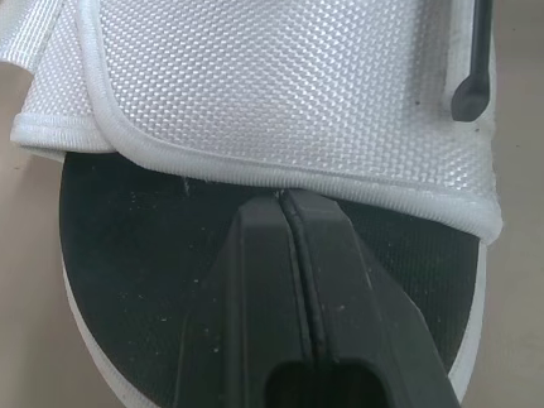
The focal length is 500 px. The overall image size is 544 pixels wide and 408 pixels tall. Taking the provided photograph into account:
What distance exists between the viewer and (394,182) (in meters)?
0.099

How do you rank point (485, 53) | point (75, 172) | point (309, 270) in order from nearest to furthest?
point (309, 270) → point (485, 53) → point (75, 172)

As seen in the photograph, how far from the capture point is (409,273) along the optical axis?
100mm

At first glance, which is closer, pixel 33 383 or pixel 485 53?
pixel 485 53

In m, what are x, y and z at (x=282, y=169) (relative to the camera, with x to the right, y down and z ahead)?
(0.002, -0.006, 0.094)

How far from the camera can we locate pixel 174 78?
10.1 centimetres

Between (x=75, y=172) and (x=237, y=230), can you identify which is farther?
(x=75, y=172)

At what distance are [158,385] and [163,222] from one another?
3.4 cm

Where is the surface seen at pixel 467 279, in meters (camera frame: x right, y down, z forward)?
(0.040, 0.015, 0.104)

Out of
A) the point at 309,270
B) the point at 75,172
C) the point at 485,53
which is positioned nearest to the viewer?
the point at 309,270

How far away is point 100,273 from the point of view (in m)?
0.104

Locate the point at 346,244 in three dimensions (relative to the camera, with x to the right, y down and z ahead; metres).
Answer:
(0.010, 0.005, 0.069)

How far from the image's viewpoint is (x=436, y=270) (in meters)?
0.102

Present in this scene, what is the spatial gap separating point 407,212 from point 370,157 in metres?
0.015

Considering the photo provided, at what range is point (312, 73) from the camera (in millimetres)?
99

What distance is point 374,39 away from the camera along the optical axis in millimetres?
102

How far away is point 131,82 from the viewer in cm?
10.2

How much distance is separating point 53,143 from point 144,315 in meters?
0.045

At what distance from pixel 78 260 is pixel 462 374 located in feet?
0.269

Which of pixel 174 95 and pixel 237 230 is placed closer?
pixel 237 230

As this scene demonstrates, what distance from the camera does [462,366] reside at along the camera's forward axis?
101mm

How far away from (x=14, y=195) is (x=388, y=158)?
116 mm
